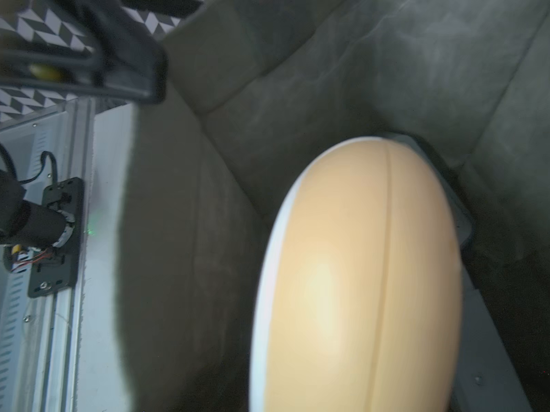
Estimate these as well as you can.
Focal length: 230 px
Which object has the greater depth, the spot at <273, 373> or the spot at <232, 100>?
A: the spot at <232, 100>
B: the spot at <273, 373>
Answer:
A
Depth comparison between the spot at <73, 71> and the spot at <51, 176>: which is farther?
A: the spot at <51, 176>
B: the spot at <73, 71>
Answer:
A
How far back from the lens is the spot at <412, 63>?
A: 96 mm
B: 145 mm
C: 64 mm
Answer:
B
Are the camera and the spot at <505, 139> separated by more than 100 mm?
A: Yes
B: No
Answer:
A
